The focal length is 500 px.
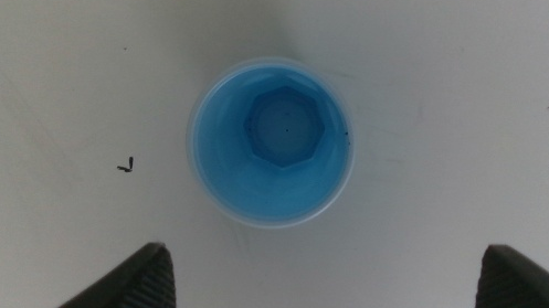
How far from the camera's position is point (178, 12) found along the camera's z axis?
27.8 cm

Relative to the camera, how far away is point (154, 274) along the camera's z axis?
105mm

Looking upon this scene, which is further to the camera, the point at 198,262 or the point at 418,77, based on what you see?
the point at 198,262

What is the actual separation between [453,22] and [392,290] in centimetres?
15.4

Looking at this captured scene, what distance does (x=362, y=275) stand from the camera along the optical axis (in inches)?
11.33

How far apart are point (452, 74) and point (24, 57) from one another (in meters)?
0.238

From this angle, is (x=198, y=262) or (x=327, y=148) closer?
(x=327, y=148)

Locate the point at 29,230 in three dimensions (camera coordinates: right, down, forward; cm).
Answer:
(-14.2, 4.4, 29.8)

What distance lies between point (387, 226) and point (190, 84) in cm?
13.8

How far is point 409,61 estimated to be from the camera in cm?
27.2

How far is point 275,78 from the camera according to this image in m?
0.263

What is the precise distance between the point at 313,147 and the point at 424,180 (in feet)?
0.216

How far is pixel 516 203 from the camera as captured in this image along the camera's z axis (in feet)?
0.905

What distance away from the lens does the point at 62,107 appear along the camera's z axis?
28.9 centimetres

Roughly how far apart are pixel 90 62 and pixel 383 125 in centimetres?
16.8

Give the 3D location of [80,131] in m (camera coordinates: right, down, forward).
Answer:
(-0.111, -0.013, 0.290)

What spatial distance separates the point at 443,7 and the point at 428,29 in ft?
0.046

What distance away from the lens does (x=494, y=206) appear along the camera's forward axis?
0.908ft

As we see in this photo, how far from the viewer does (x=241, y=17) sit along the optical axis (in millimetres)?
276

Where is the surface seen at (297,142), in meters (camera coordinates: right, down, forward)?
(0.013, -0.006, 0.276)
